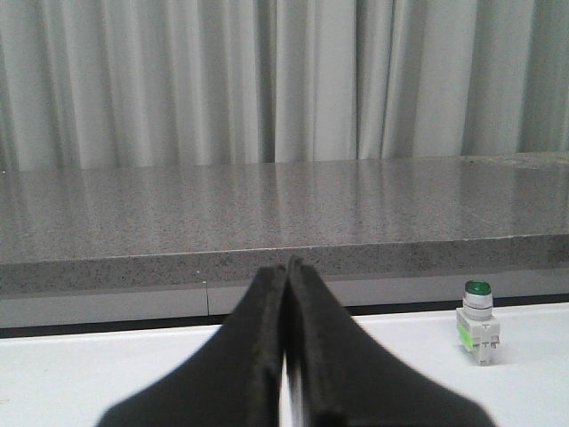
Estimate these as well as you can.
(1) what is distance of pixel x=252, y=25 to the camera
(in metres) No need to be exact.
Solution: I'd estimate 1.06 metres.
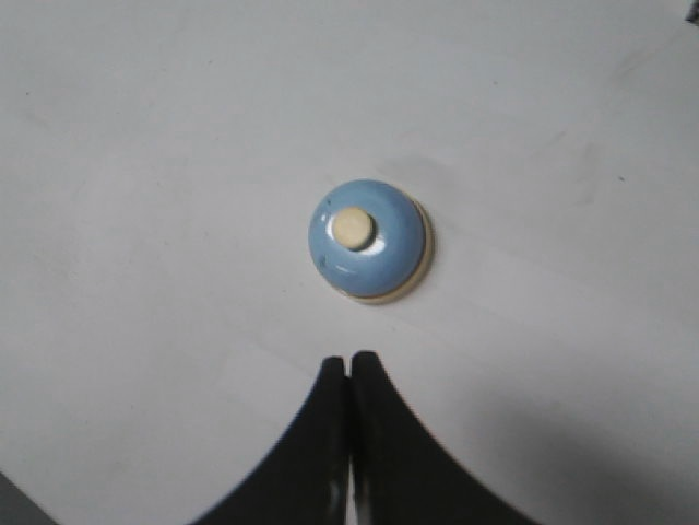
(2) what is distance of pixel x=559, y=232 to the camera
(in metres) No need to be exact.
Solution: I'd estimate 0.27 metres.
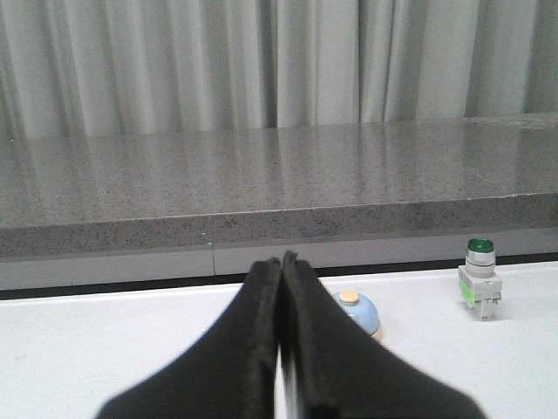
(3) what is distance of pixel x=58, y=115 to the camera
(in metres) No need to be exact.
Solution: I'd estimate 1.13 metres.
